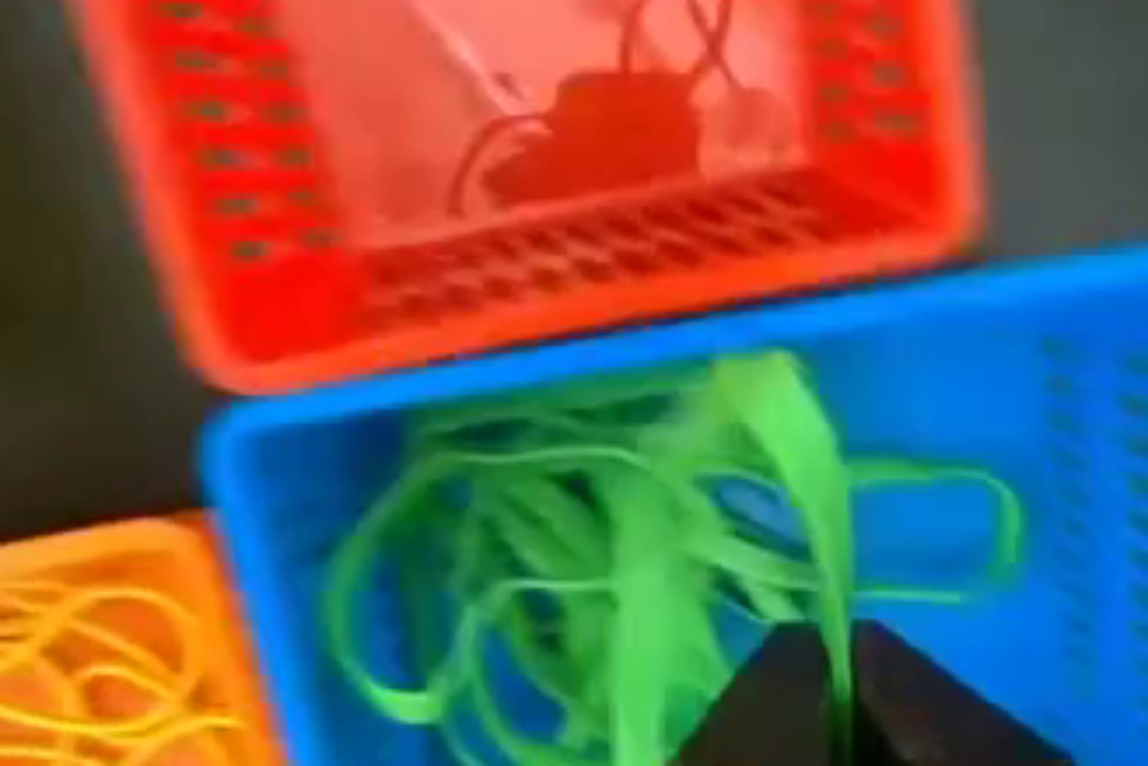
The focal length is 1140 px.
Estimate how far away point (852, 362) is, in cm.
22.3
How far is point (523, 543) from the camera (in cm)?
20.9
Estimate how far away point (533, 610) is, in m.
0.223
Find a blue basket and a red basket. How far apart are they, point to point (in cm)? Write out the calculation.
Blue basket: pixel (1044, 372), depth ≈ 22.1 cm
Red basket: pixel (453, 159), depth ≈ 20.7 cm
Gap across the image ≈ 11.8 cm
Depth gap = 22.1 − 20.7 = 1.4 cm
Distance = √(gap across the image² + depth gap²) = √(11.8² + 1.4²) = 11.9 cm
